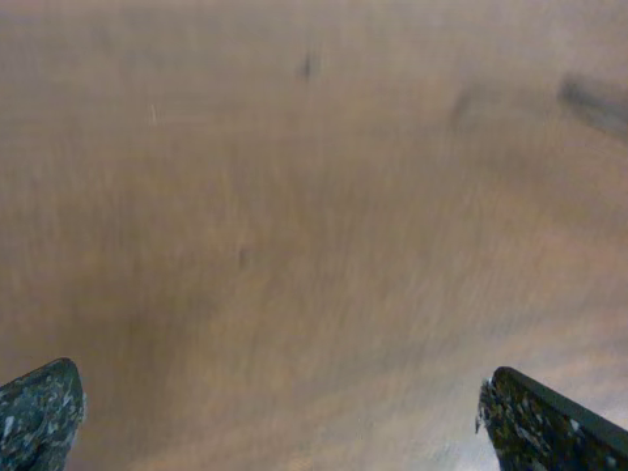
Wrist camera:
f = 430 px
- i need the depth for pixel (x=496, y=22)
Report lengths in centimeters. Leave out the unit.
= 30.5
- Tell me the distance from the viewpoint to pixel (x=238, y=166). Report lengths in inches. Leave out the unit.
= 8.5
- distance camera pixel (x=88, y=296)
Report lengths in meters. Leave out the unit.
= 0.173
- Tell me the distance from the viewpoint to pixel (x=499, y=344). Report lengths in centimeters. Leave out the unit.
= 19.9
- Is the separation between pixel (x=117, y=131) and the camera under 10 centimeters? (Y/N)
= N.
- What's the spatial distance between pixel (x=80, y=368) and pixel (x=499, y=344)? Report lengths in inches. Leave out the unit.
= 7.1
